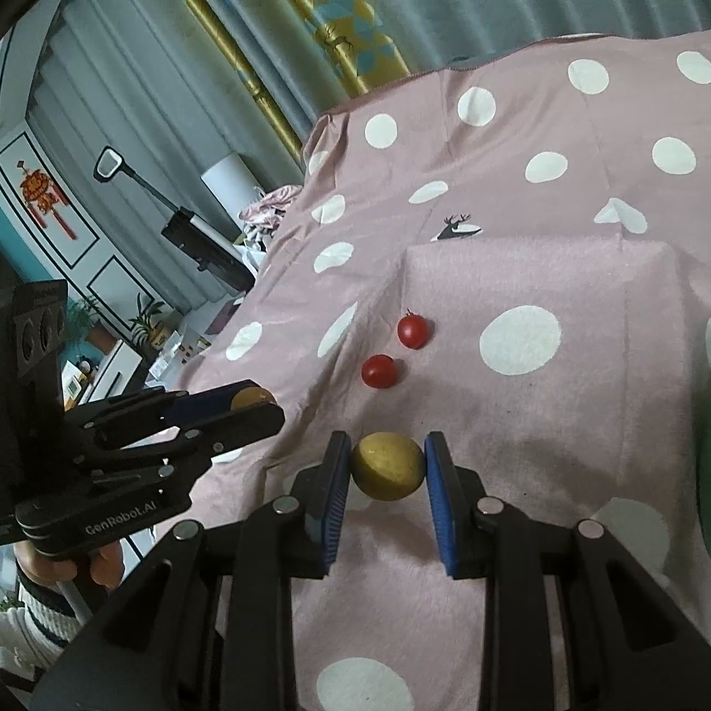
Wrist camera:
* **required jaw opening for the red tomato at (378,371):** 3.1 cm
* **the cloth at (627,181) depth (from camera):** 30.4 cm
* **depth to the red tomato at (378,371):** 28.1 cm
